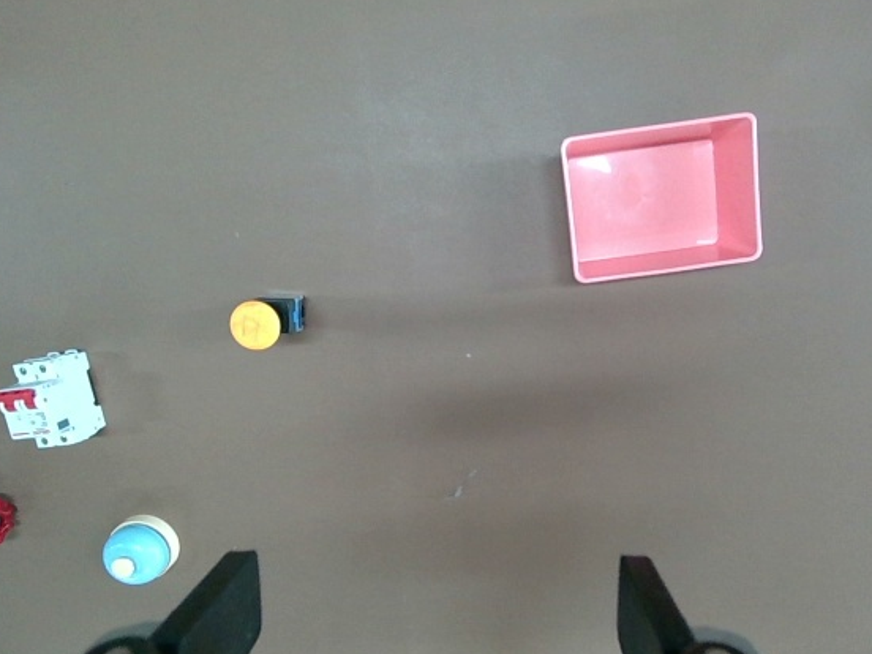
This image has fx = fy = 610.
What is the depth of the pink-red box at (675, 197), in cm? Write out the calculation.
Actual span: about 15.0 cm
Opposite edges: (567, 211), (758, 187)
Span in pixels = sqrt((758 - 567)^2 + (211 - 187)^2) = 193 px
Depth = focal length * actual span / span in pixels = 610 * 15.0 / 193 = 47.4 cm
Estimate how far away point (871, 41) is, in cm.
49.5
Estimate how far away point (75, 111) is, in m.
0.512
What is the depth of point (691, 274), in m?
0.538
